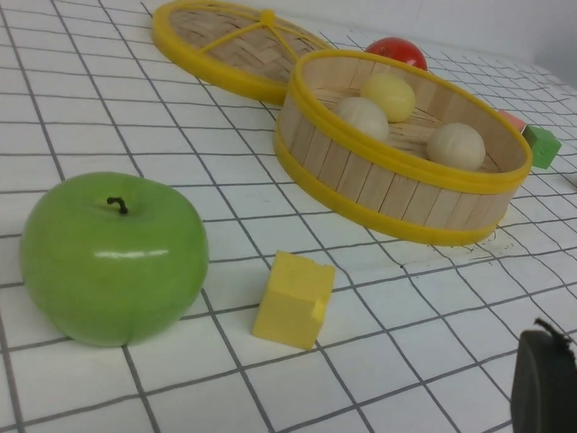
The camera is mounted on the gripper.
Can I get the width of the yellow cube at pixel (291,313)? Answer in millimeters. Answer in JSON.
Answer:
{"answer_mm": 35}
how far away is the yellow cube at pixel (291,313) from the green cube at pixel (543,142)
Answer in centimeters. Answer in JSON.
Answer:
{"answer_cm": 43.5}
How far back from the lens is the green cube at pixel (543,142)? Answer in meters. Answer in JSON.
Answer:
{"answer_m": 0.631}
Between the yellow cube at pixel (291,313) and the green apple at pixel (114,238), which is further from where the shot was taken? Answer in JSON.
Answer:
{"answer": "yellow cube"}
